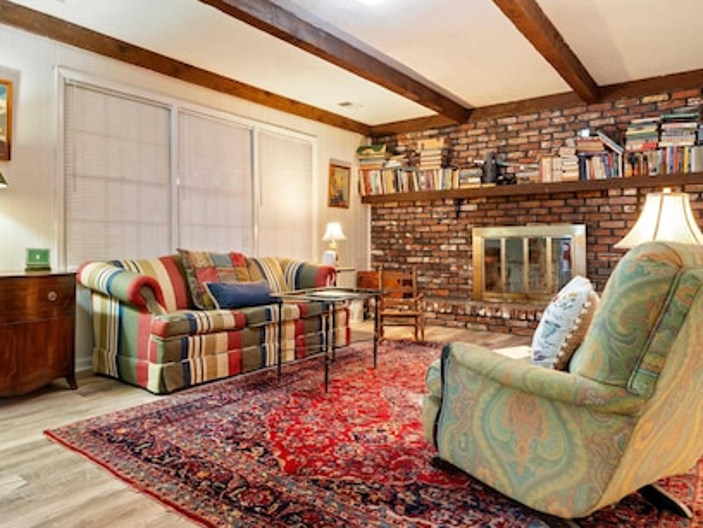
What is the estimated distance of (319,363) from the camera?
4079 millimetres

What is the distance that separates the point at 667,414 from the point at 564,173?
167 inches

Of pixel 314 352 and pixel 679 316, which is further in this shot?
pixel 314 352

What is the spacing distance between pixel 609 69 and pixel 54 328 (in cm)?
493

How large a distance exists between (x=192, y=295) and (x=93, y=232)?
881 mm

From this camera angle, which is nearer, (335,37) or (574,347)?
(574,347)

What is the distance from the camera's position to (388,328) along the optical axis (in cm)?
580

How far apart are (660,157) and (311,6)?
359cm

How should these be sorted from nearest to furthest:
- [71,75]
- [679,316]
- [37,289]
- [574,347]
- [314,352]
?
[679,316], [574,347], [37,289], [71,75], [314,352]

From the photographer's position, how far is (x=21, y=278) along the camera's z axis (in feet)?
9.26

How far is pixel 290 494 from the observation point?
1959 millimetres

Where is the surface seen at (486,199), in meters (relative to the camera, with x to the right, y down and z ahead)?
(1.48, -0.73, 6.06)

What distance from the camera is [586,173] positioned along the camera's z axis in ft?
17.6

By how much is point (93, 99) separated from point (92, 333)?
1.76 m

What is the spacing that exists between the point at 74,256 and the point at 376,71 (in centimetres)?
281

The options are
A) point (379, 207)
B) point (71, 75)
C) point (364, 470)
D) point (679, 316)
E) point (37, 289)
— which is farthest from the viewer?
point (379, 207)

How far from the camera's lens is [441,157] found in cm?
628

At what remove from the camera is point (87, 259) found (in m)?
3.71

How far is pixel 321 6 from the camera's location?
3.31 m

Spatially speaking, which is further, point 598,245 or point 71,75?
point 598,245

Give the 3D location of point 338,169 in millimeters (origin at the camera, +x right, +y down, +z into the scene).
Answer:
(-179, -1158, 6400)

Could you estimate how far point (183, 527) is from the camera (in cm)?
172

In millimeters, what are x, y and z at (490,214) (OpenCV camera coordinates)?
(1511, -558, 6034)
